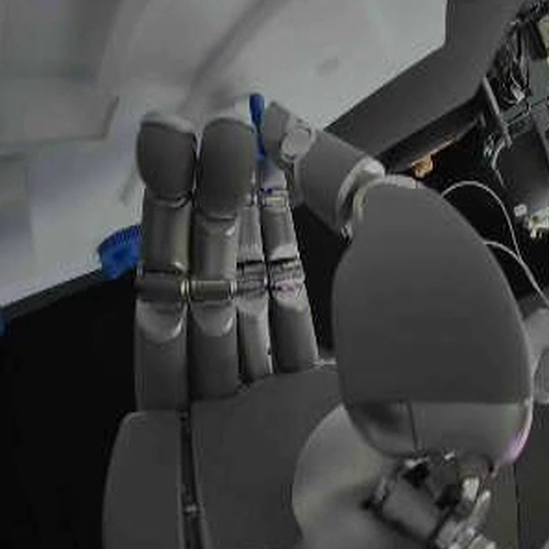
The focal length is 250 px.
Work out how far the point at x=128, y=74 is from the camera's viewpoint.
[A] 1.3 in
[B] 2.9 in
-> B
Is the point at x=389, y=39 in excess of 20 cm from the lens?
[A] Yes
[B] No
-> B
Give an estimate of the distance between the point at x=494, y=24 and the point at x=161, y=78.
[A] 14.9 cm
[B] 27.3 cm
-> B
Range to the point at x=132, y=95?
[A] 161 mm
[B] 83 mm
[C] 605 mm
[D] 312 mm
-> B
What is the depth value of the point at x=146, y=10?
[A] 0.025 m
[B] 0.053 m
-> B
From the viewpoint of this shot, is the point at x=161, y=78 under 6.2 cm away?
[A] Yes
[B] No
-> B
